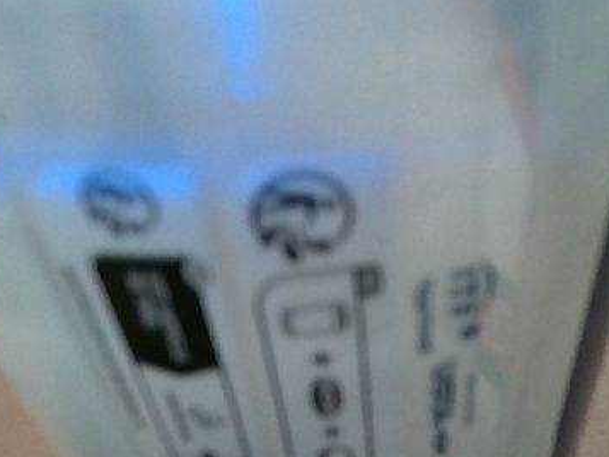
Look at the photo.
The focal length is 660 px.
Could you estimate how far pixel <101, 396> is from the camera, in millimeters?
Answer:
74 mm
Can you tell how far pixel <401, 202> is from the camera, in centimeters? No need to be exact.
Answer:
6 cm
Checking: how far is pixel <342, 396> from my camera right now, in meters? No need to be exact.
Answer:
0.07 m
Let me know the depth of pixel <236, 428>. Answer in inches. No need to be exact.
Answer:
3 in
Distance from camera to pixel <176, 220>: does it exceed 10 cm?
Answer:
Nope
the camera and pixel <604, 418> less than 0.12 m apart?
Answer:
Nope
